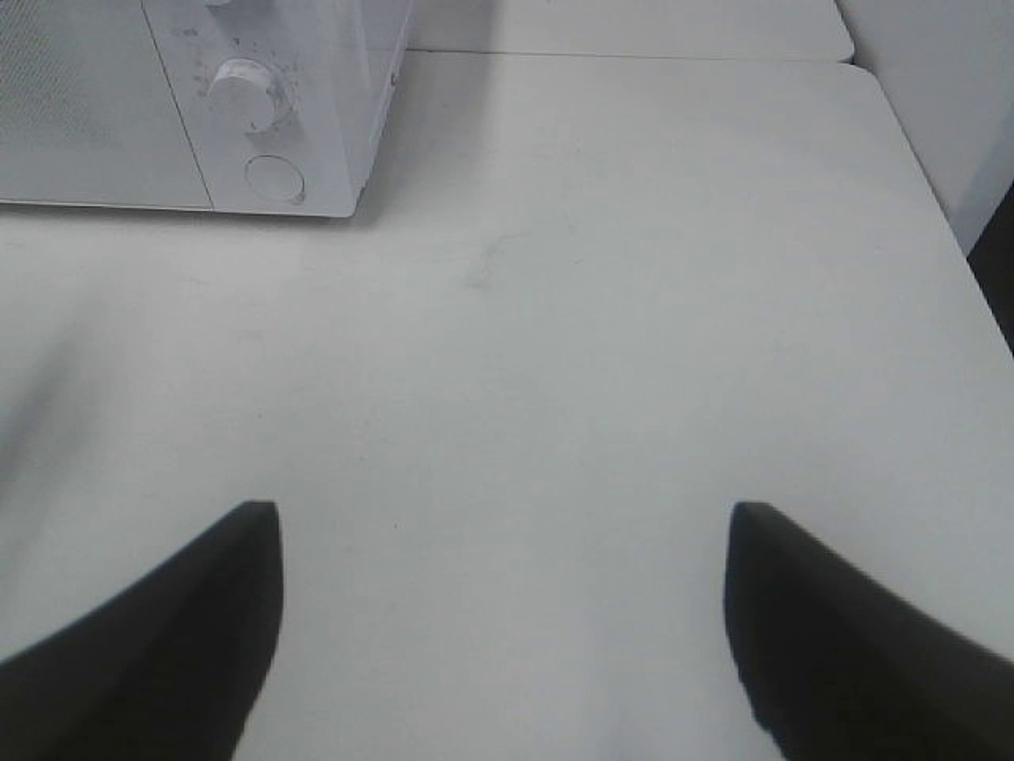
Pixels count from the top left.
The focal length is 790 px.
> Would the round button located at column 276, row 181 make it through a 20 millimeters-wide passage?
No.
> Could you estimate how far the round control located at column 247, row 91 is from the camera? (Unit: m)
Its depth is about 0.435 meters.
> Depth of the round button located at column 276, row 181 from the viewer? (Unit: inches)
It's roughly 19.7 inches from the lens.
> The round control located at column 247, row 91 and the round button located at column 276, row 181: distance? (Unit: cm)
Close to 7.4 centimeters.
